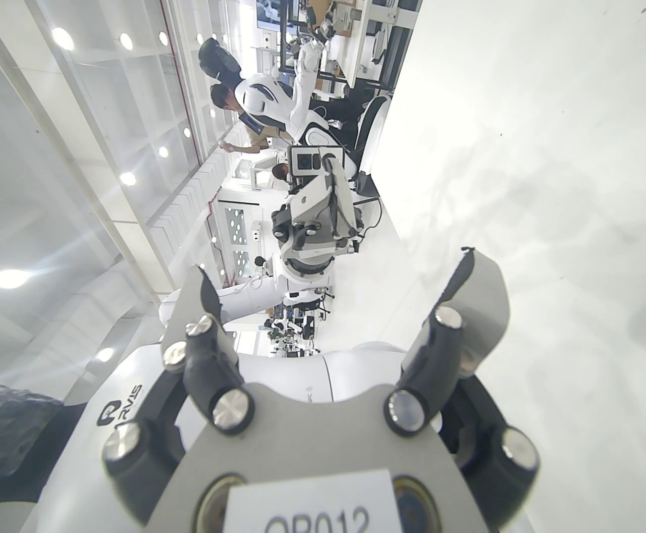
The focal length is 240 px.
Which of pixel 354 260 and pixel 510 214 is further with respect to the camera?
pixel 354 260

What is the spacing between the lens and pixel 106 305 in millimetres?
3719

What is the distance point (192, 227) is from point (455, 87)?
5.704m

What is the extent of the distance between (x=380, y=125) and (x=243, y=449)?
5.799 ft

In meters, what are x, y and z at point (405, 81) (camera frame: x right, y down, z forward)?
(0.147, -0.326, 0.419)

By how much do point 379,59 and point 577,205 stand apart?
123.65 inches

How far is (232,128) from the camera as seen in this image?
20.475 ft

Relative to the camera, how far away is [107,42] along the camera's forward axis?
3058mm

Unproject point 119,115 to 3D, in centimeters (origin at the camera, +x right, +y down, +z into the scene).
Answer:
(-319.8, -219.5, 344.3)

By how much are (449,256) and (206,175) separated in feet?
19.627

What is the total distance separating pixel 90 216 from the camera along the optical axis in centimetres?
345.0

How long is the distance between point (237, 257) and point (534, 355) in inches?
257.83

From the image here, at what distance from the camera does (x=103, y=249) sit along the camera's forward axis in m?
3.749

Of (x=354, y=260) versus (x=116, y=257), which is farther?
(x=116, y=257)

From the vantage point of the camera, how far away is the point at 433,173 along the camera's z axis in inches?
12.62

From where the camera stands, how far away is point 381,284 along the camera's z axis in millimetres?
2319

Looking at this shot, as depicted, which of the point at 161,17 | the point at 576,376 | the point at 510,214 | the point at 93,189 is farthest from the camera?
the point at 161,17

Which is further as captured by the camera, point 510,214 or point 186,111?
point 186,111

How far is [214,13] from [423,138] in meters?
6.695

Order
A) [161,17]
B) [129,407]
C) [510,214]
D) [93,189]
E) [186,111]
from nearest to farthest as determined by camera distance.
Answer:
[510,214] → [129,407] → [93,189] → [161,17] → [186,111]

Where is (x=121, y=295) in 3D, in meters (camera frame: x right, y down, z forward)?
(-3.629, 0.680, 3.956)

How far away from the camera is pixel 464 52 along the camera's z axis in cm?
27.2

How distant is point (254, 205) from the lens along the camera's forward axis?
6.089m
